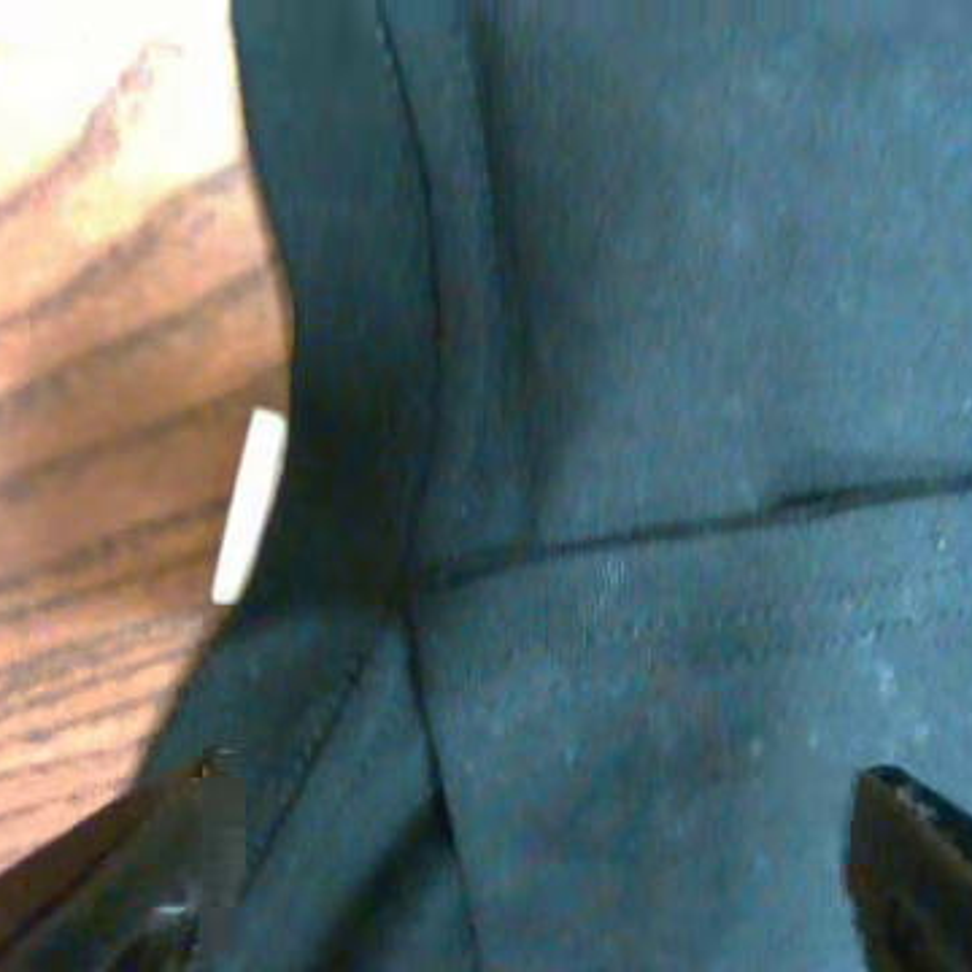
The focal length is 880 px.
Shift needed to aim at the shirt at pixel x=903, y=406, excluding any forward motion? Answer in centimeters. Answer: Right: 5.2 cm; up: 2.7 cm.
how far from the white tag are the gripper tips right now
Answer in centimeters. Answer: 5.6 cm.
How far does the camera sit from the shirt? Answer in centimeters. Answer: 12.7 cm.
